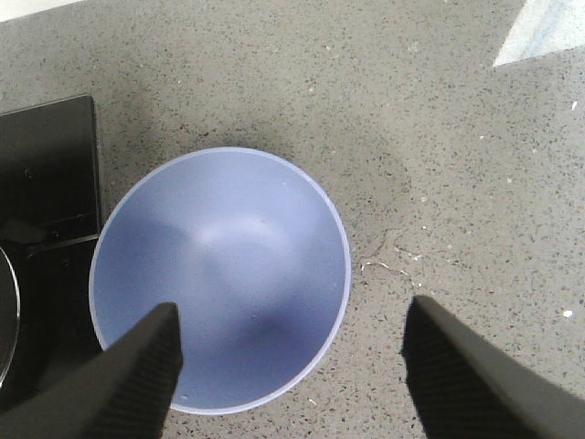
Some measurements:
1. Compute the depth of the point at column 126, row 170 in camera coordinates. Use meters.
0.366m
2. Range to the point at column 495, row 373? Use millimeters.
78mm
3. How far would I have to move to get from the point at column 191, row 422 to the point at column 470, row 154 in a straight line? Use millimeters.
274mm
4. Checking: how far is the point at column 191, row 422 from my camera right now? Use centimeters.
30.0cm
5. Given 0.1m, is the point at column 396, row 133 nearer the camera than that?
No
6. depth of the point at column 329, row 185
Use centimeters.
34.2cm
